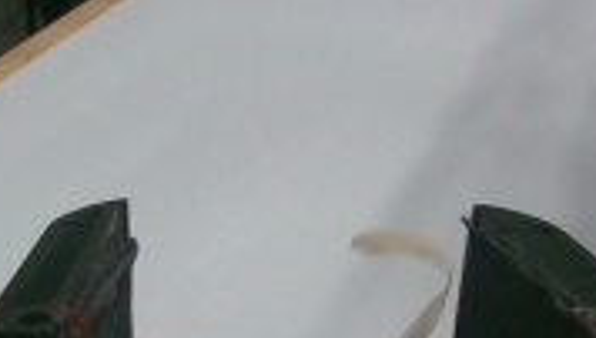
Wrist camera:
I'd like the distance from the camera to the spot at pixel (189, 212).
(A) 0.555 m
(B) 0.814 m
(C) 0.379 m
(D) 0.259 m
C
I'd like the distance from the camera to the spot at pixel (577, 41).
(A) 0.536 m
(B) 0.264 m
A
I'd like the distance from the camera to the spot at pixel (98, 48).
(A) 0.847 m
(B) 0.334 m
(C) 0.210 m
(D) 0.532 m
D
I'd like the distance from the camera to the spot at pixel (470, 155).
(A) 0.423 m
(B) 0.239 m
A
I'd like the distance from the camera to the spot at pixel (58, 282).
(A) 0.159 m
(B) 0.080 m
B
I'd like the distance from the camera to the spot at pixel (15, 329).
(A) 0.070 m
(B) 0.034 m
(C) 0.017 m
A
